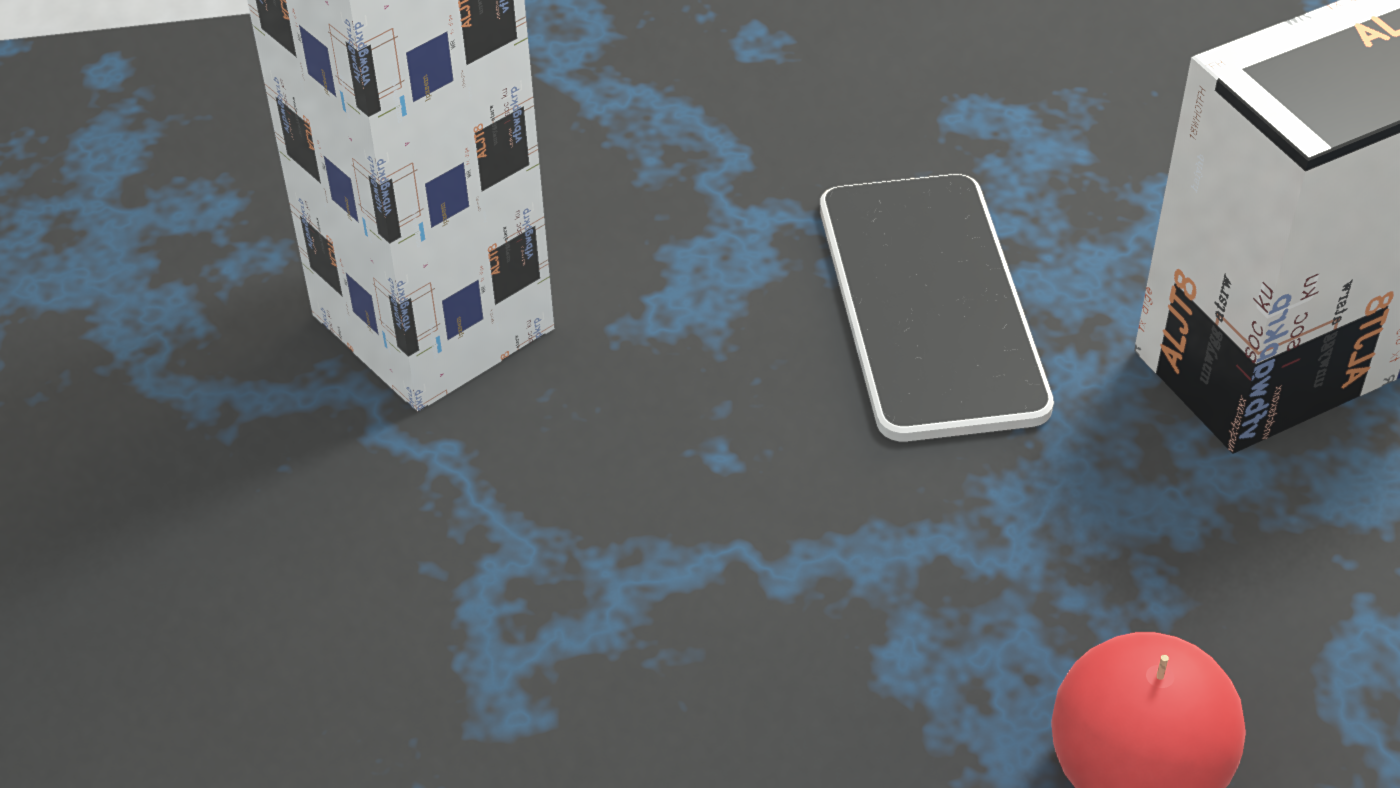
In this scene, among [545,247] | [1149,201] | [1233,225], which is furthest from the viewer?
[1149,201]

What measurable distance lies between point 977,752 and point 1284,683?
0.376 ft

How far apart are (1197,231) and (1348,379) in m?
0.097

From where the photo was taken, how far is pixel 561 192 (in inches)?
36.85

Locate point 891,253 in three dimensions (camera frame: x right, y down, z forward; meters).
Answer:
(0.081, -0.059, 0.895)

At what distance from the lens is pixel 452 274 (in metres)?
0.814

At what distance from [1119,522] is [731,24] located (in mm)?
341

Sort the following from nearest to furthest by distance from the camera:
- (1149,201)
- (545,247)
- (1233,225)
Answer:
(1233,225)
(545,247)
(1149,201)

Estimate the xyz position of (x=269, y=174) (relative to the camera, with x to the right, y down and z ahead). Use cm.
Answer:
(-19.2, -9.8, 94.7)

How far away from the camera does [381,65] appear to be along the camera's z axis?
72.6cm

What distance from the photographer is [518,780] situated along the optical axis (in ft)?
2.397

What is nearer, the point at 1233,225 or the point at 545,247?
the point at 1233,225

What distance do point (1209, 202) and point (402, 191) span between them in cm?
29.4

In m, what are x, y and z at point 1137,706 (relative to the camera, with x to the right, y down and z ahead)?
(0.140, 0.100, 0.681)

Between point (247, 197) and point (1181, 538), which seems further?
point (247, 197)

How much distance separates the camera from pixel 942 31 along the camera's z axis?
101.0 centimetres

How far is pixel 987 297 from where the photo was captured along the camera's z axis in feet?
2.874

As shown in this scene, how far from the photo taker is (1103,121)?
964 mm

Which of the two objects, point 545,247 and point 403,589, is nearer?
point 403,589

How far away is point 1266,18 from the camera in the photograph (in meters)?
1.013

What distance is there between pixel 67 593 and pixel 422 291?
0.173m

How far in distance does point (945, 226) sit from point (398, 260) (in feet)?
0.811

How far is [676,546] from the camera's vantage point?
2.623 ft
